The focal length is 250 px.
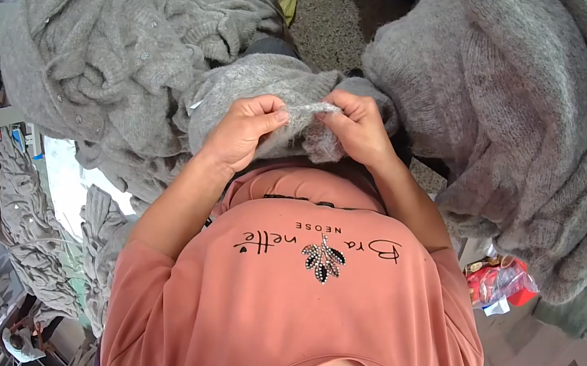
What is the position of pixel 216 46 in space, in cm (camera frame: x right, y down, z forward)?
(-16.4, -29.4, 45.7)

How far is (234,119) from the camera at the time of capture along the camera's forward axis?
0.830 ft

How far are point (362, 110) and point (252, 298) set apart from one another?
0.701 feet

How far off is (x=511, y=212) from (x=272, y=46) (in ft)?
1.630

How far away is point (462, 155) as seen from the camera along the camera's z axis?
28.3cm

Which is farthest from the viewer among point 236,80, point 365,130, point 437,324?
point 236,80

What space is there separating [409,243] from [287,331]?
0.153m

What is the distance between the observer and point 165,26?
34.5 cm

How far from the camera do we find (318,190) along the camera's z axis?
1.047 feet

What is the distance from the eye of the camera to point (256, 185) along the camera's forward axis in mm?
345

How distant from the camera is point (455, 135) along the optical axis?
261 millimetres

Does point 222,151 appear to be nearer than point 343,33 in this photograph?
Yes

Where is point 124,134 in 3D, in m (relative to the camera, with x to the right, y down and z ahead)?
(-0.370, -0.105, 0.446)

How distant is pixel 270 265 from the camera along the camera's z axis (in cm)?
19.7

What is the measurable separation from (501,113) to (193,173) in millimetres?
342

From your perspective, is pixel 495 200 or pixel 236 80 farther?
pixel 236 80

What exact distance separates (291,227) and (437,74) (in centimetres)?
24.7

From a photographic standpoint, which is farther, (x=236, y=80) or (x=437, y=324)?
(x=236, y=80)

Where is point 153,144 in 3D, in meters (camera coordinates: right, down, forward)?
(-0.322, -0.088, 0.503)

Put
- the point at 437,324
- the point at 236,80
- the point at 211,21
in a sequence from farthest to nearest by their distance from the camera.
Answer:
the point at 211,21, the point at 236,80, the point at 437,324

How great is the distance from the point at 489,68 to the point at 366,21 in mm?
866

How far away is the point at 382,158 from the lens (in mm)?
264

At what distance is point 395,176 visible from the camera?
275mm
